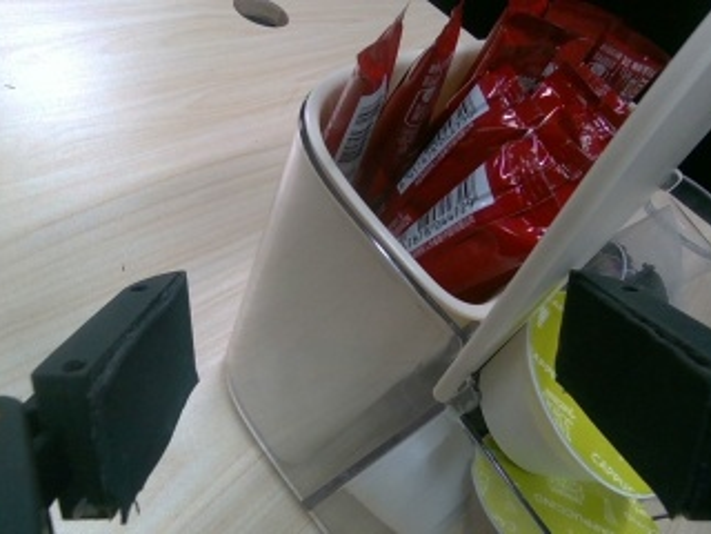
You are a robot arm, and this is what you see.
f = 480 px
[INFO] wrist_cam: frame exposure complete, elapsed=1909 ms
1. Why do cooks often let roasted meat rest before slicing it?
Resting helps the meat hold on to its juices when it is cut.
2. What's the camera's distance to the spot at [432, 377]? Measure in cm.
10.5
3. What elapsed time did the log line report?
1909 ms
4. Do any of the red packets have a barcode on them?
Yes, more than one does.
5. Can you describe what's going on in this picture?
A pale container with a handle sits on a light wood-grain surface, filled with shiny red packets. Beside it are some pods or tubs with yellow-green lids in a clear holder. Two dark gripper fingers reach in from the left and right edges.
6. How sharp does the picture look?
A bit soft and grainy.
